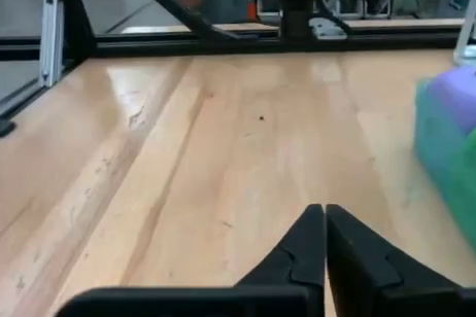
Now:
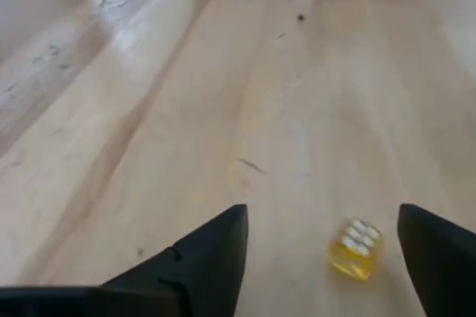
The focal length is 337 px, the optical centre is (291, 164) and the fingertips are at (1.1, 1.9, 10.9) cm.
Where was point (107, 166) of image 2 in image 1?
[148, 233]
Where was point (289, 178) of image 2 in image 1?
[247, 230]
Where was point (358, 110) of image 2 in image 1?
[292, 183]
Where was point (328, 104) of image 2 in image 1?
[274, 181]
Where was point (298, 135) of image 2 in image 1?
[254, 203]
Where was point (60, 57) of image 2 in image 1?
[112, 166]
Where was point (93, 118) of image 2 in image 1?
[136, 205]
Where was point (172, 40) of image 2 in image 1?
[178, 147]
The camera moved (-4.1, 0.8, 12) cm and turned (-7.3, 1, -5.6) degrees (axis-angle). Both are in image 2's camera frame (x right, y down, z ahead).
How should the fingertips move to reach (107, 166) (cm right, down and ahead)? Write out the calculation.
In image 1: (148, 233)
Lens distortion: small
Corrected for the turn = (148, 233) rotated by (7.3, -1, 5.6) degrees = (139, 175)
Shift in x = 139 − 107 = 32 px
Pixels from centre = 139 − 291 = -152 px
Depth = (focal length × move right − pixels from centre × move ahead) ÷ shift = (337 × (-4.1) − (-152) × 12) ÷ 32 = (-1381.7 − (-1824)) ÷ 32 = 442.3 ÷ 32 = 13.8 cm
Right of the camera = (x − centre x) × depth ÷ focal length = (107 − 291) × 13.8 ÷ 337 = -7.5 cm
Down from the camera = (y − centre y) × depth ÷ focal length = (166 − 164) × 13.8 ÷ 337 = 0.1 cm
From the fingertips = (right, down, depth) − fingertips = (-7.5, 0.1, 13.8) − (1.1, 1.9, 10.9) = (-8.6, -1.8, 2.9) cm
Between the fingers? no
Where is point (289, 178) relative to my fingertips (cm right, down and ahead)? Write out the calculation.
In image 1: (247, 230)
Lens distortion: small
Corrected for the turn = (247, 230) rotated by (7.3, -1, 5.6) degrees = (238, 182)
Shift in x = 238 − 289 = -51 px
Pixels from centre = 238 − 291 = -53 px
Depth = (focal length × move right − pixels from centre × move ahead) ÷ shift = (337 × (-4.1) − (-53) × 12) ÷ (-51) = (-1381.7 − (-636)) ÷ (-51) = -745.7 ÷ (-51) = 14.6 cm
Right of the camera = (x − centre x) × depth ÷ focal length = (289 − 291) × 14.6 ÷ 337 = -0.1 cm
Down from the camera = (y − centre y) × depth ÷ focal length = (178 − 164) × 14.6 ÷ 337 = 0.6 cm
From the fingertips = (right, down, depth) − fingertips = (-0.1, 0.6, 14.6) − (1.1, 1.9, 10.9) = (-1.2, -1.3, 3.7) cm
Between the fingers? no
